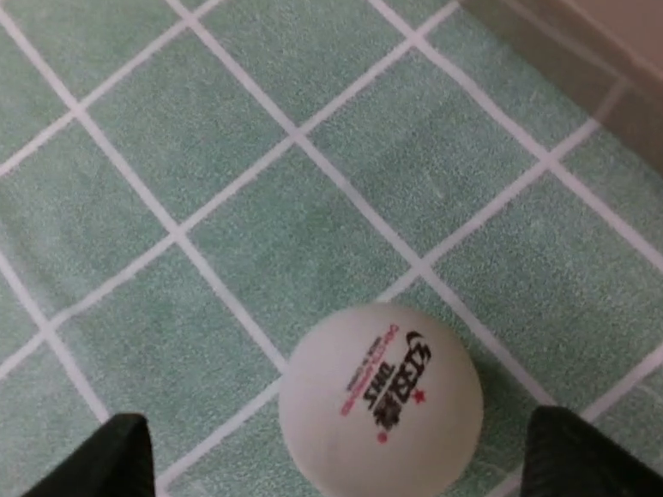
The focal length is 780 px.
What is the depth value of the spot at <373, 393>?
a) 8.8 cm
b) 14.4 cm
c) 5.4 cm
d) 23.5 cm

b

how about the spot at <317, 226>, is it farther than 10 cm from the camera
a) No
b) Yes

b

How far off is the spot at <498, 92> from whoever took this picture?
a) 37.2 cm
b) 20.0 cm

b

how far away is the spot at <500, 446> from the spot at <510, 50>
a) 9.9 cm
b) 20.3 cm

a

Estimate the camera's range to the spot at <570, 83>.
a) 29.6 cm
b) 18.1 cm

b

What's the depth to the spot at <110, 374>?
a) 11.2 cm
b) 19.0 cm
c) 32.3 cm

b

